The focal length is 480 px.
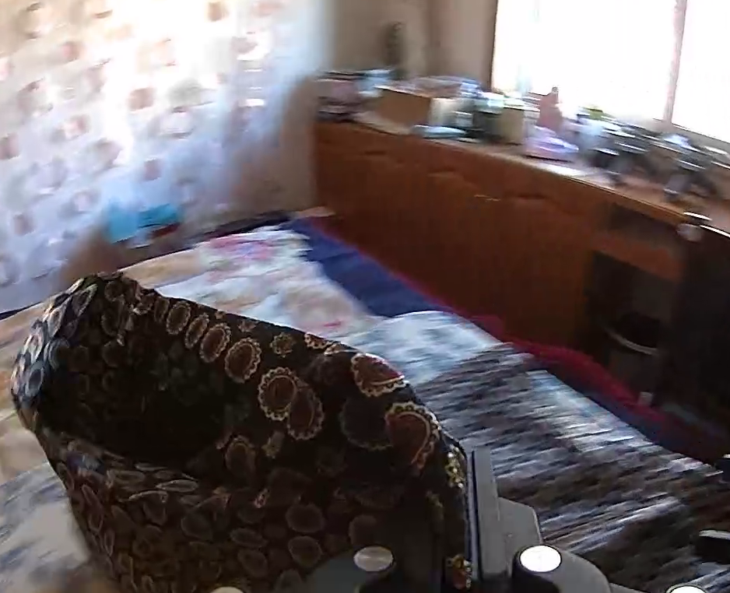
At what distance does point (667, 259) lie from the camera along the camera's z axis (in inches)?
41.09

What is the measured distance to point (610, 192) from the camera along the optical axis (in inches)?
44.35

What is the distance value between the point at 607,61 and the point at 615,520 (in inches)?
66.91

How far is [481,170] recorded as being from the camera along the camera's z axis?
1.468 metres

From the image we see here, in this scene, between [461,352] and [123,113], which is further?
[123,113]

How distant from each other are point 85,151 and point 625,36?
6.751 feet

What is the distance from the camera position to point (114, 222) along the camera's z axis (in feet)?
5.715

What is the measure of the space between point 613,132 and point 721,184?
1.327 feet

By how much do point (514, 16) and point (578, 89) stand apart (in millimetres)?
423

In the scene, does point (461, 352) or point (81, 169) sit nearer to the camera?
point (461, 352)

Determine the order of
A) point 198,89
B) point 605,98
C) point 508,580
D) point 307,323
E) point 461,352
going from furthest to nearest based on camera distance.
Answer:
point 198,89, point 605,98, point 307,323, point 461,352, point 508,580

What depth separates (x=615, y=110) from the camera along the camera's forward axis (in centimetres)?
146.4

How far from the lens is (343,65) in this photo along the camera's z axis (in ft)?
7.017

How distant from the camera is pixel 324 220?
2.246 m

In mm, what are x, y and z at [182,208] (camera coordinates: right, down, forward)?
(-797, -385, 1939)

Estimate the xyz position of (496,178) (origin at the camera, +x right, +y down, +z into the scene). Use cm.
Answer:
(40.0, -37.7, 143.3)

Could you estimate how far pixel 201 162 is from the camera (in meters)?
1.919

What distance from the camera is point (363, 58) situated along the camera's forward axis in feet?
7.154

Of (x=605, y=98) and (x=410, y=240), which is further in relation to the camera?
(x=410, y=240)

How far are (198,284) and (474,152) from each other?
93.4 cm

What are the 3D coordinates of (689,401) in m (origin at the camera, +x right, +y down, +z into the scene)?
(0.639, 0.203, 0.775)

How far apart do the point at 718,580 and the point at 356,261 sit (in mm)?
1142

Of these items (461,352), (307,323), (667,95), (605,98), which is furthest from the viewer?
(605,98)
